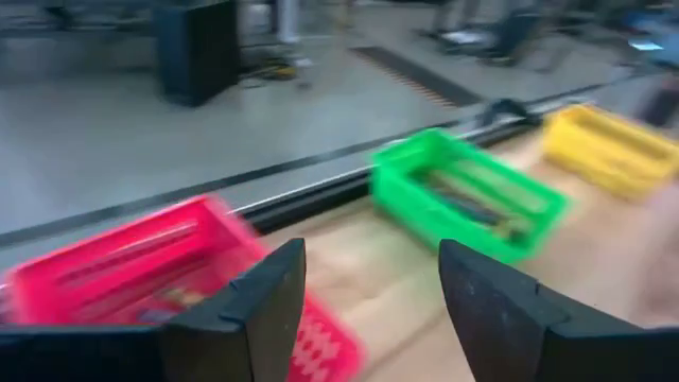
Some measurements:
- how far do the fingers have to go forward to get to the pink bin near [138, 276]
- 9.3 cm.
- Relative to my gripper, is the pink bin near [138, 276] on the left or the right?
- Left.
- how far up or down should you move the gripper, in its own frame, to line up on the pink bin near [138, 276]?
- Down: 7.0 cm.
